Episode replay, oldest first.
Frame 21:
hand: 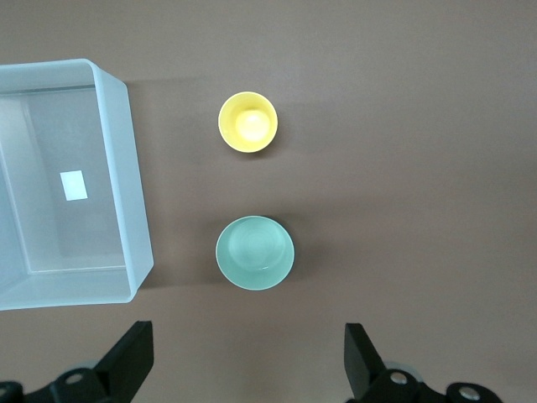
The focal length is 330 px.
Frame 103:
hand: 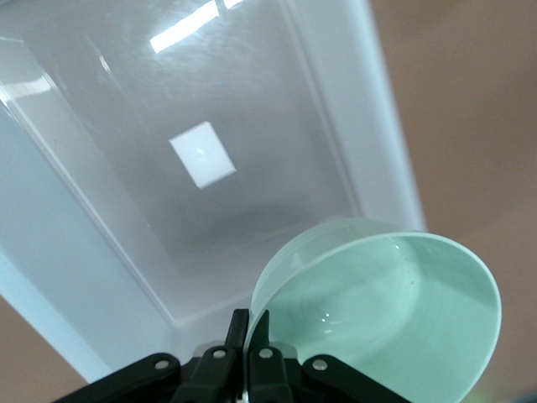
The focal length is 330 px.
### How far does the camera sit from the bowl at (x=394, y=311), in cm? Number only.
18.7

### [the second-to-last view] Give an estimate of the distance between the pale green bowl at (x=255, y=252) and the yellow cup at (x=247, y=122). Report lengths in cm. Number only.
20.9

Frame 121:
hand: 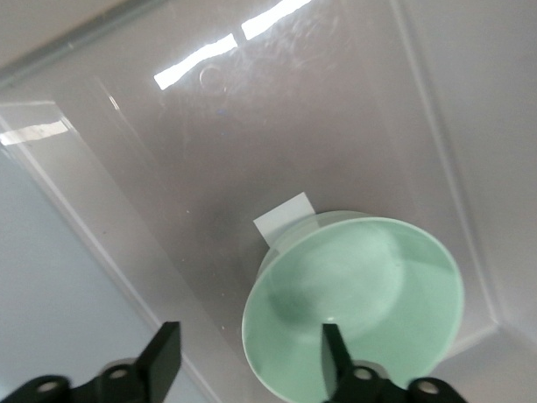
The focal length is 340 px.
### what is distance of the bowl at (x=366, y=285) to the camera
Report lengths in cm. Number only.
22.0

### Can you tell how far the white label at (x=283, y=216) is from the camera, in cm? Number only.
20.0

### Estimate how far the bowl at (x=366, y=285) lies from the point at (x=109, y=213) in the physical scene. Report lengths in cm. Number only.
16.2

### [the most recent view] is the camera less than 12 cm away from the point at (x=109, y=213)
no

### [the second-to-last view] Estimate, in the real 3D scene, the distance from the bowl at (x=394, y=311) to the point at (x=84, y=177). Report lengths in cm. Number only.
24.8

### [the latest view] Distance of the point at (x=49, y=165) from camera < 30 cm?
yes

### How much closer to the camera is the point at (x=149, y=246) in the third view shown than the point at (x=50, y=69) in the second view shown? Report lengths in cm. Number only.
3.4

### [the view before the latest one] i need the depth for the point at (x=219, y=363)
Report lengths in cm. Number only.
11.2

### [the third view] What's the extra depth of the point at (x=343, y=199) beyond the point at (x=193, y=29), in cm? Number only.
3.5

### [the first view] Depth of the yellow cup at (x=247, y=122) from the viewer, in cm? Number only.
49.3

